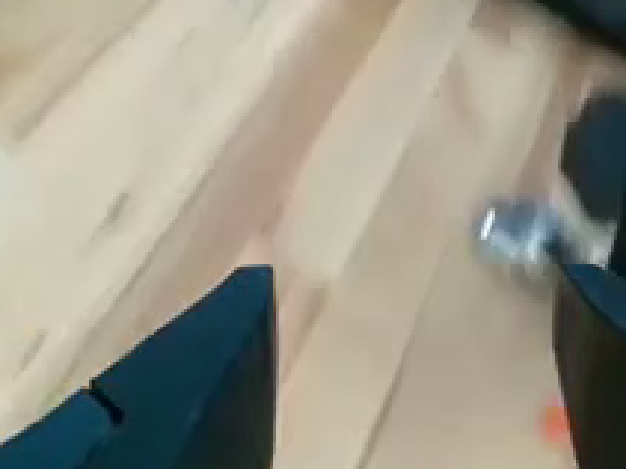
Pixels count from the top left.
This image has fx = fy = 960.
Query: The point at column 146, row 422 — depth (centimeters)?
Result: ~7.1 cm
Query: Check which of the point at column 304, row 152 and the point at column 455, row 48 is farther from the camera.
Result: The point at column 455, row 48
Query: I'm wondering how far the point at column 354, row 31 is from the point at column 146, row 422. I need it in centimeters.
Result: ~50.8 cm
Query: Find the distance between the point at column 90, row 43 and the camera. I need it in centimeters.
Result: ~47.7 cm
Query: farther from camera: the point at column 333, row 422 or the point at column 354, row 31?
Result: The point at column 354, row 31
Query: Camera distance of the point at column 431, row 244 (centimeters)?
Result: ~49.5 cm
